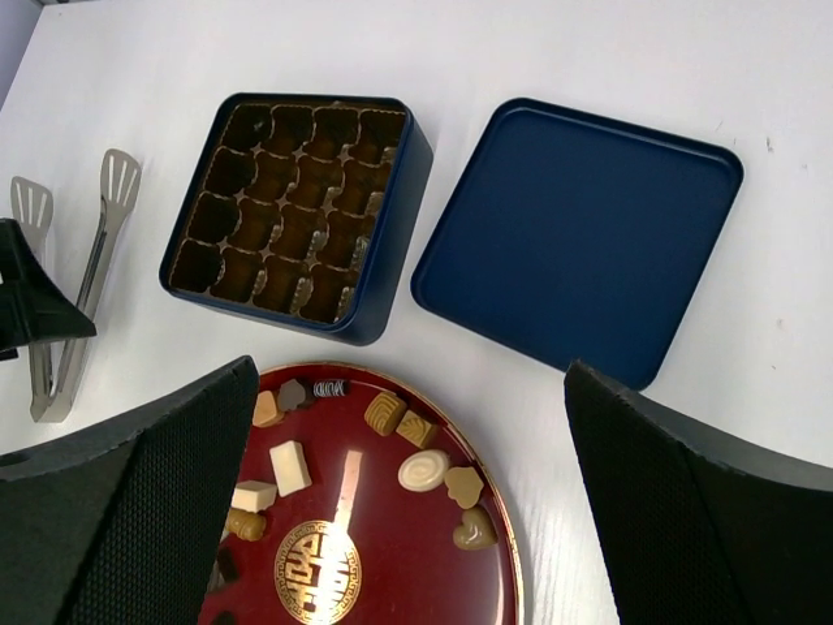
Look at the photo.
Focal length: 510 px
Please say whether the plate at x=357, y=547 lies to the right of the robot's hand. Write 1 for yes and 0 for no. 0
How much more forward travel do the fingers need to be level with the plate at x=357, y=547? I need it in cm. 2.1 centimetres.
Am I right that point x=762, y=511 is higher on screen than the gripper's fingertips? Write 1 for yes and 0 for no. 0.
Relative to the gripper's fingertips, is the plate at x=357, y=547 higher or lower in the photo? Lower.
